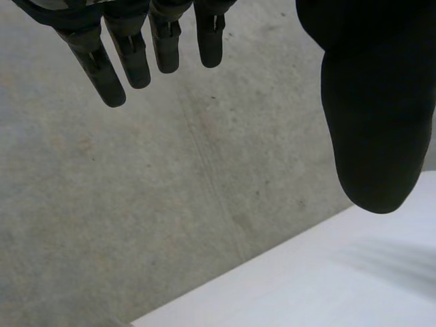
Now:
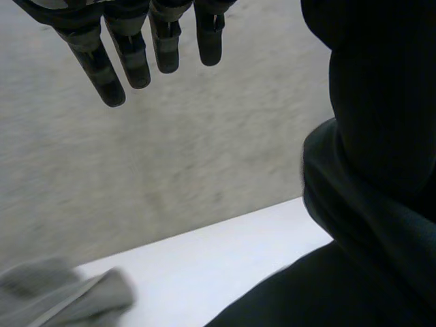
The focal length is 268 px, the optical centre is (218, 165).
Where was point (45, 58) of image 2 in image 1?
[127, 123]
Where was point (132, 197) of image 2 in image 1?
[221, 223]
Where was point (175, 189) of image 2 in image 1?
[257, 206]
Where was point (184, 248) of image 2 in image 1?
[281, 262]
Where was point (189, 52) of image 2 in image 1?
[240, 77]
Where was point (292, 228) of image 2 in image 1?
[389, 224]
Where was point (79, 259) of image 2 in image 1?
[189, 286]
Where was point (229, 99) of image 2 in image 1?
[288, 108]
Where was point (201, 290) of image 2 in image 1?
[310, 304]
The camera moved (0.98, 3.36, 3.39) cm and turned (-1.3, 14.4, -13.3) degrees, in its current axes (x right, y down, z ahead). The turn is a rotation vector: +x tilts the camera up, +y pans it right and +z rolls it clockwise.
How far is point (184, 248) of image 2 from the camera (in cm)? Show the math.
Same point in image 1: (281, 262)
Lens distortion: small
Corrected for the turn = (281, 262) rotated by (1.3, -14.4, 13.3) degrees = (190, 258)
Shift in y = 258 − 248 = 10 px
Pixels from centre = 258 − 165 = 93 px
Depth = (focal length × move down − pixels from centre × move ahead) ÷ shift = (268 × 3.36 − 93 × 3.39) ÷ 10 = (900.48 − 315.27) ÷ 10 = 585.21 ÷ 10 = 58.5 cm
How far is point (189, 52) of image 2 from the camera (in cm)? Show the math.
Same point in image 1: (240, 77)
Lens distortion: small
Corrected for the turn = (240, 77) rotated by (1.3, -14.4, 13.3) degrees = (193, 70)
Shift in y = 70 − 52 = 18 px
Pixels from centre = 70 − 165 = -95 px
Depth = (focal length × move down − pixels from centre × move ahead) ÷ shift = (268 × 3.36 − (-95) × 3.39) ÷ 18 = (900.48 − (-322.05)) ÷ 18 = 1222.53 ÷ 18 = 67.9 cm
